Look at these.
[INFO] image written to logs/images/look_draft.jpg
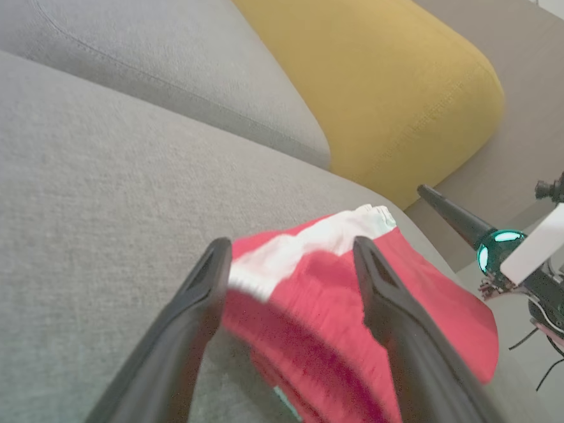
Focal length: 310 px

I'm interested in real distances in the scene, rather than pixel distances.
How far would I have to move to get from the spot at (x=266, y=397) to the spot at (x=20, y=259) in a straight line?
119 mm
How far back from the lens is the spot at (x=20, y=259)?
118 mm
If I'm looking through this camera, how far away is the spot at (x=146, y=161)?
214 mm
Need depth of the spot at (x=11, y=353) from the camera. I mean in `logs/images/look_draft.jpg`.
97 mm
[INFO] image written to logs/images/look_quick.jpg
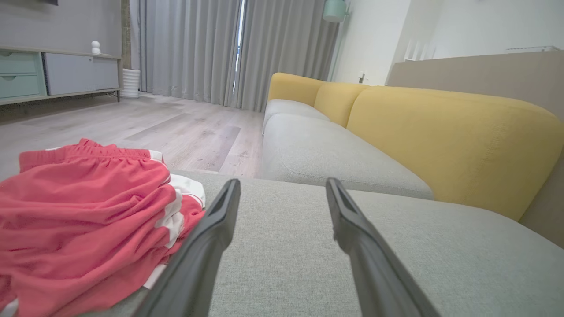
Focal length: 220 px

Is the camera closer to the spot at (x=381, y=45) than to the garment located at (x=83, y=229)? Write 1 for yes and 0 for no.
0
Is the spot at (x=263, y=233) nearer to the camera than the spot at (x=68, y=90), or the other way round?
the spot at (x=263, y=233)
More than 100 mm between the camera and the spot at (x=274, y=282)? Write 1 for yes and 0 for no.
1
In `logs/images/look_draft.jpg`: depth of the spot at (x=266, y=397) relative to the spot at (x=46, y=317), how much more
35 mm
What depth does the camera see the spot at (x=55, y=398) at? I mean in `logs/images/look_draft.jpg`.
96 mm
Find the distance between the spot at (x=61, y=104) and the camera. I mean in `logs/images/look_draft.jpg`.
203 mm
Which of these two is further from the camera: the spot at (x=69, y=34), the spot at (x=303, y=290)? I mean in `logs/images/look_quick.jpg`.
the spot at (x=69, y=34)
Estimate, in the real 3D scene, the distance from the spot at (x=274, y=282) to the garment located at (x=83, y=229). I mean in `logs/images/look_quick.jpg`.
180 mm
